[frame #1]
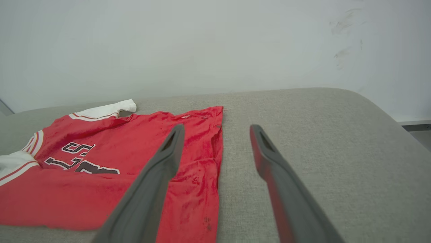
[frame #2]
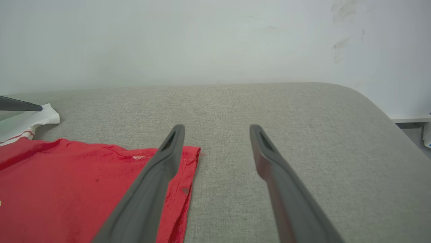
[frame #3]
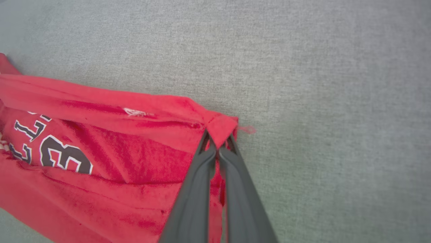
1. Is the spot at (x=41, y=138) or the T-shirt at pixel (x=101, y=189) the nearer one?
The T-shirt at pixel (x=101, y=189).
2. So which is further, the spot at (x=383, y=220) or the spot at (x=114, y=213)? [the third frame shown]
The spot at (x=114, y=213).
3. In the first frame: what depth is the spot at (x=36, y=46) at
About 54.4 cm.
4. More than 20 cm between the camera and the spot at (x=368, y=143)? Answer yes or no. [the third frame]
No.
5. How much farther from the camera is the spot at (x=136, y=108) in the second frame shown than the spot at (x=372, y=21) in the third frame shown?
17.2 cm.
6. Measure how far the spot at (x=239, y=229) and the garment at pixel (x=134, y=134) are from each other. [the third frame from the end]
About 23.7 cm.
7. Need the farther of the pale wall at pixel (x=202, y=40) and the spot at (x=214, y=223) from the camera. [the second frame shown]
The pale wall at pixel (x=202, y=40).
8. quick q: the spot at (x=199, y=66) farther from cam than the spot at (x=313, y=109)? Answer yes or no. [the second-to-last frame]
Yes.
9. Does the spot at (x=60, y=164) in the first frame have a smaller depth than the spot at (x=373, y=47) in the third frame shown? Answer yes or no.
No.
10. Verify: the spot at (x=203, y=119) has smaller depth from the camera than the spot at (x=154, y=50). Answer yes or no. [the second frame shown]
Yes.
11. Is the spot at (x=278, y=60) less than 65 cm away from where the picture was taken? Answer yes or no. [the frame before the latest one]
Yes.
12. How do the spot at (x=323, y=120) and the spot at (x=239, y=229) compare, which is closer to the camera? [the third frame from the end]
The spot at (x=239, y=229).
